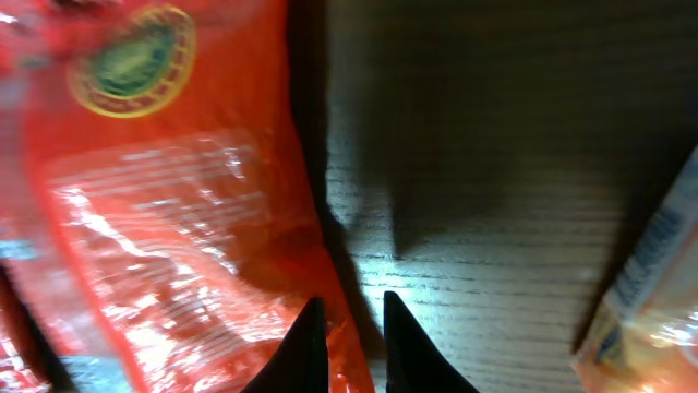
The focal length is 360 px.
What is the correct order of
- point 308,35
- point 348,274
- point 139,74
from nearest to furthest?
1. point 139,74
2. point 308,35
3. point 348,274

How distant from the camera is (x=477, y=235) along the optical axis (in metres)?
0.102

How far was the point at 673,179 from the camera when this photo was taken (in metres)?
0.088

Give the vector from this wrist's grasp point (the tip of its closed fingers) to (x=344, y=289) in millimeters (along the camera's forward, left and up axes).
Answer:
(22, 0, 4)

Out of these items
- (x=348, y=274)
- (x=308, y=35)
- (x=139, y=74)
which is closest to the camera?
(x=139, y=74)

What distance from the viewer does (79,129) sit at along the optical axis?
2.94 inches

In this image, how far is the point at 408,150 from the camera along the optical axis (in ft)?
0.321

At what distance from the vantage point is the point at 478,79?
0.089 meters

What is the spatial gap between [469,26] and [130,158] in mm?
83

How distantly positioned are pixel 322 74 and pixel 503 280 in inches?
3.12

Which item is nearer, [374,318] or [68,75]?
[68,75]

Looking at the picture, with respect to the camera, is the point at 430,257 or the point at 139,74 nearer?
the point at 139,74

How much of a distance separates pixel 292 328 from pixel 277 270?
0.62 inches

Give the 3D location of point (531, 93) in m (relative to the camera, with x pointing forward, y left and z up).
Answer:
(0.088, -0.046, 0.025)

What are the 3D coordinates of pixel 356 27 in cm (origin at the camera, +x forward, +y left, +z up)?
(9.0, -0.3, 4.3)

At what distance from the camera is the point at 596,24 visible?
0.081 m

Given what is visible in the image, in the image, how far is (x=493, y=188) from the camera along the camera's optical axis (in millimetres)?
97

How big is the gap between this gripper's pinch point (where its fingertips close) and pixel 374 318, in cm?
2.6

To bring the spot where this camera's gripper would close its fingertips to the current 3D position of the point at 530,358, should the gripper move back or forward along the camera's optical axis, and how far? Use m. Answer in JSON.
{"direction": "forward", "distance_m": 0.017}

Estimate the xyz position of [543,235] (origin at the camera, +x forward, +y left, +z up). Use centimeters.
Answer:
(9.8, -5.5, -1.1)

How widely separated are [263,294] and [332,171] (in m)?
0.040

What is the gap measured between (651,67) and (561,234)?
0.045 meters

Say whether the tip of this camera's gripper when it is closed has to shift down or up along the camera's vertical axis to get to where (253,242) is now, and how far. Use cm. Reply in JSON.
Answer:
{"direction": "up", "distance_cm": 2.4}

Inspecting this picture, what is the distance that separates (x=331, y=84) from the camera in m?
0.096

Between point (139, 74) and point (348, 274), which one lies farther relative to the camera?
point (348, 274)

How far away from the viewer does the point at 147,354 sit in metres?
0.092

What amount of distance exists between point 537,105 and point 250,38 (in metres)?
0.070
